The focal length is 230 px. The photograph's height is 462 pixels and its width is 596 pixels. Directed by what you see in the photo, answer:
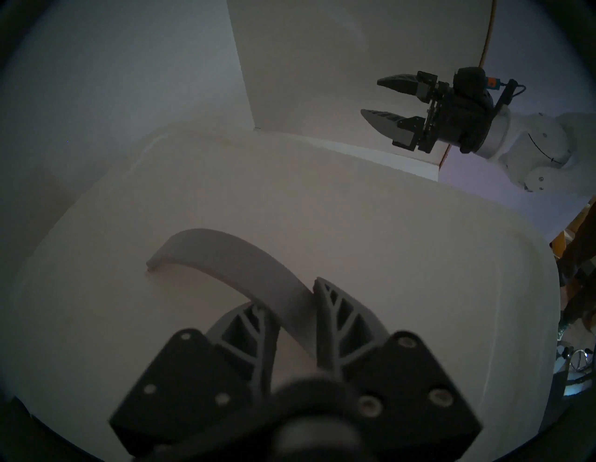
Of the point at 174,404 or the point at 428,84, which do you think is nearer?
the point at 174,404

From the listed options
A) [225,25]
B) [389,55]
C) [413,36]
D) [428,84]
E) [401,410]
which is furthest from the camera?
[225,25]

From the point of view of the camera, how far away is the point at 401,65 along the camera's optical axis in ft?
1.29

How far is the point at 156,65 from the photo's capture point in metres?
0.33

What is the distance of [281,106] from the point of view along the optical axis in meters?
0.58

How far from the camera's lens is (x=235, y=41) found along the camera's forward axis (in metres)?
0.47

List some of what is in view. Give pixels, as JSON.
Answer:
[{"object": "grey lid handle", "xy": [231, 255]}]

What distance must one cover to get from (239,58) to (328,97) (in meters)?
0.24

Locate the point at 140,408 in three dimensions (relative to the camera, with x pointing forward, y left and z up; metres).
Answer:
(0.047, 0.040, -0.046)

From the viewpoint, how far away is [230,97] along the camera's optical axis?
53.6 cm

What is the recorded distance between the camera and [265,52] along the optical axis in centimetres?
47.4

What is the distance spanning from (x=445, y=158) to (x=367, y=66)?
0.28 meters

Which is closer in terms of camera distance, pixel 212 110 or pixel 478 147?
pixel 478 147

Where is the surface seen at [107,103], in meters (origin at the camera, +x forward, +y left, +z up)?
(0.284, 0.287, 0.191)

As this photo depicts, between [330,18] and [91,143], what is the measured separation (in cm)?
47.0

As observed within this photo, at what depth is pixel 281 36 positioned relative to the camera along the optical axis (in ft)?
1.42

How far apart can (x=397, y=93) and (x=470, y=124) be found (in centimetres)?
23.5

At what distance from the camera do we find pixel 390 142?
538mm
